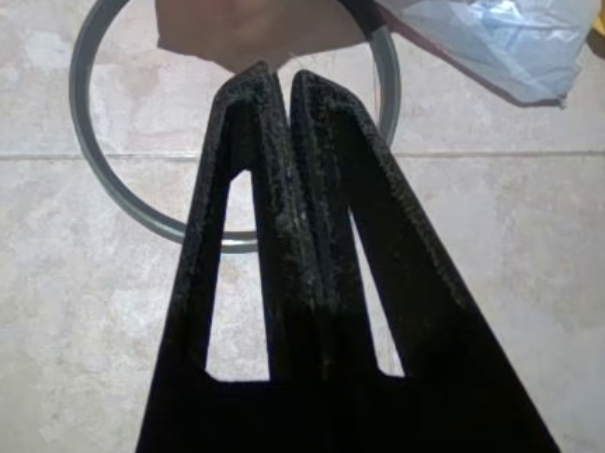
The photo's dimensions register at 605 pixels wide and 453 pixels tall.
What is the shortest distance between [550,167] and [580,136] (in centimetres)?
3.5

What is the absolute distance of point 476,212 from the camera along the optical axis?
699mm

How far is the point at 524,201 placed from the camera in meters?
0.703

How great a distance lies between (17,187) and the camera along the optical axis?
675 mm

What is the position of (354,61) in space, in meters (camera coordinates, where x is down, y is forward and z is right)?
(-0.131, 0.714, 0.040)

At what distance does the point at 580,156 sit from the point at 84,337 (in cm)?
39.9

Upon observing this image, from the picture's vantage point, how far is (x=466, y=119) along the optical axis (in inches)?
27.98

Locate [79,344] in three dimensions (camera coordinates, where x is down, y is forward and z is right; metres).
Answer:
(0.085, 0.659, -0.163)

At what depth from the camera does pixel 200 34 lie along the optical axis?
70.7cm

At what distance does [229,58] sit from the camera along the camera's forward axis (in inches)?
27.88

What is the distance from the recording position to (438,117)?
709 millimetres

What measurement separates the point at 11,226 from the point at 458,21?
367 millimetres

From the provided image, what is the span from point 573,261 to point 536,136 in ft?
0.322

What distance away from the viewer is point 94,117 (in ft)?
2.259

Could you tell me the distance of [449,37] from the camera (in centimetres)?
68.5

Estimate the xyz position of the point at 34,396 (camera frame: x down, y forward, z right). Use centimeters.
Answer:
(12.1, 65.0, -19.3)
